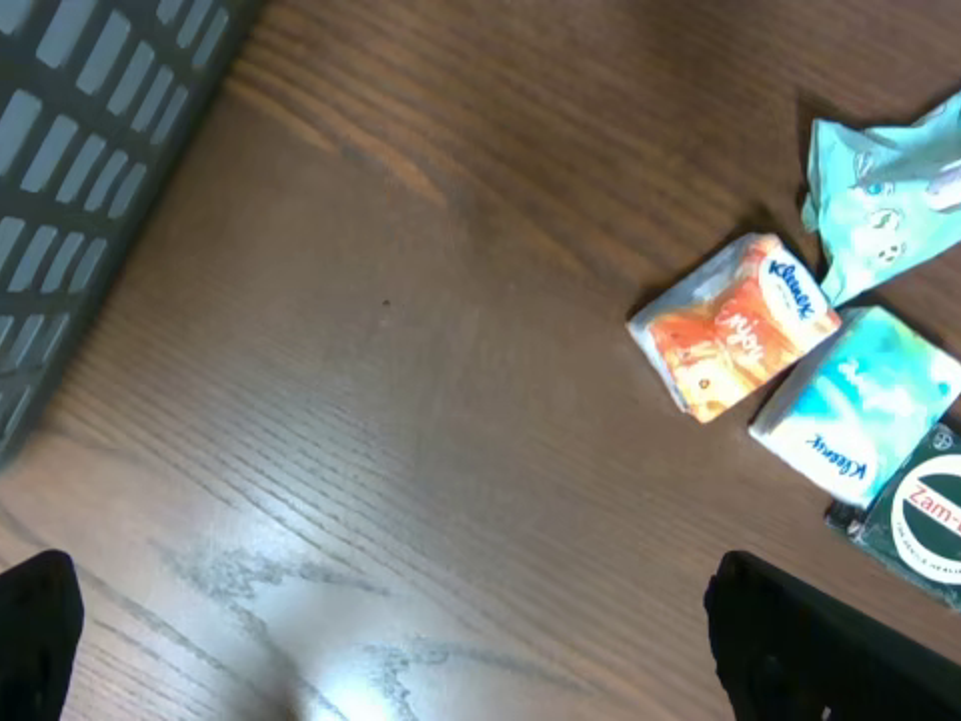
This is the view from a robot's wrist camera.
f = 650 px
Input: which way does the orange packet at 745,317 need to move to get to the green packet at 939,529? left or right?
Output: right
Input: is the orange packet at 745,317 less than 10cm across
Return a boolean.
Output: true
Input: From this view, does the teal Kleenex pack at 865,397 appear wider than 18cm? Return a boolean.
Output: false
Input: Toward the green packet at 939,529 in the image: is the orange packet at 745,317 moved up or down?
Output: down
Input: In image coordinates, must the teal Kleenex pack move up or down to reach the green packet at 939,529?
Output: down
